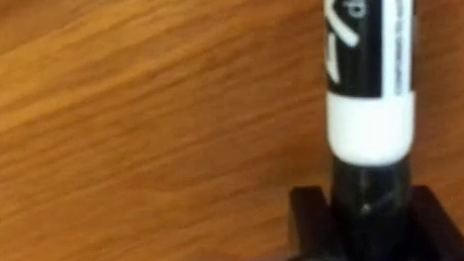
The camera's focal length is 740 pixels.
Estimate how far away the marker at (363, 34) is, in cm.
13.8
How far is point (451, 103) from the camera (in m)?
0.176
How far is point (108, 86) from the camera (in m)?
0.181
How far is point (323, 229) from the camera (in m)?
0.149
